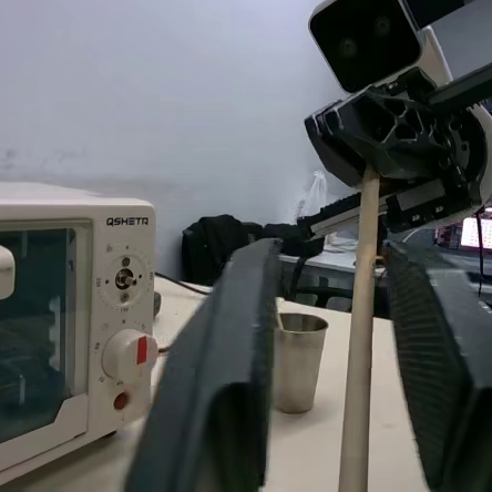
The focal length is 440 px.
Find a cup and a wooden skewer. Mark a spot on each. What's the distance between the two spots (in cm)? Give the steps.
Cup: at (298, 360), depth ≈ 43.7 cm
Wooden skewer: at (360, 327), depth ≈ 10.3 cm
Gap in the image plane ≈ 11.1 cm
Depth gap = 43.7 - 10.3 = 33.4 cm
Total distance = √(gap in the image plane² + depth gap²) = √(11.1² + 33.4²) = 35.2 cm
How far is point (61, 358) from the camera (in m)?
0.310
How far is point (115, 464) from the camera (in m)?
0.341
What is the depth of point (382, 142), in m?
0.150
